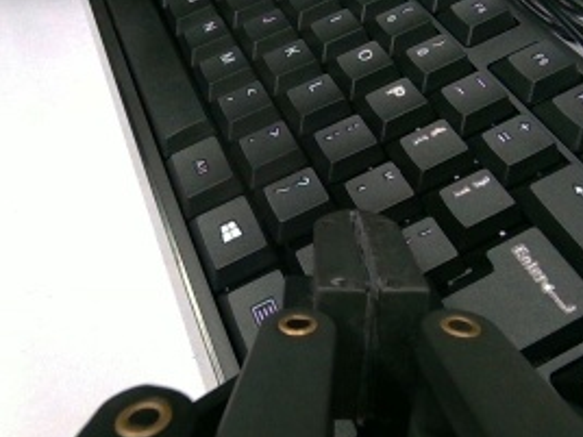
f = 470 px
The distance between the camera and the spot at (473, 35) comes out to 0.14 m.
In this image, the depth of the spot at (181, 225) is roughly 0.13 m.
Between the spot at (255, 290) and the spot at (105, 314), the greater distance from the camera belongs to the spot at (105, 314).
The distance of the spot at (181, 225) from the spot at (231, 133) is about 0.03 m.
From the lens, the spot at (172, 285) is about 0.14 m away.
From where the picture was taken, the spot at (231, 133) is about 0.14 m away.
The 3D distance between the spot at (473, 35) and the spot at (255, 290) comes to 0.10 m.
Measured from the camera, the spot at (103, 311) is 0.14 m away.
